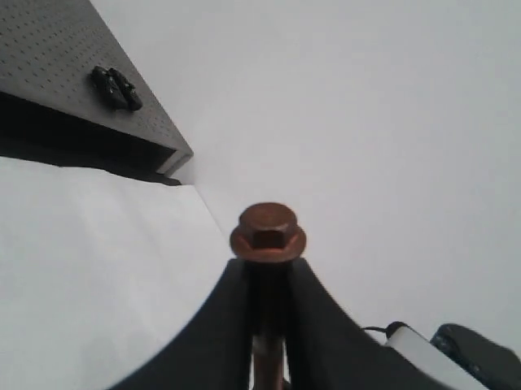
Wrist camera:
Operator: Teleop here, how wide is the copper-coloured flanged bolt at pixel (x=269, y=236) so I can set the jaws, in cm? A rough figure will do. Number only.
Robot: 2
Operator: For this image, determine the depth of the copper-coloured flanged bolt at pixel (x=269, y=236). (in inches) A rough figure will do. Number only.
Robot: 4
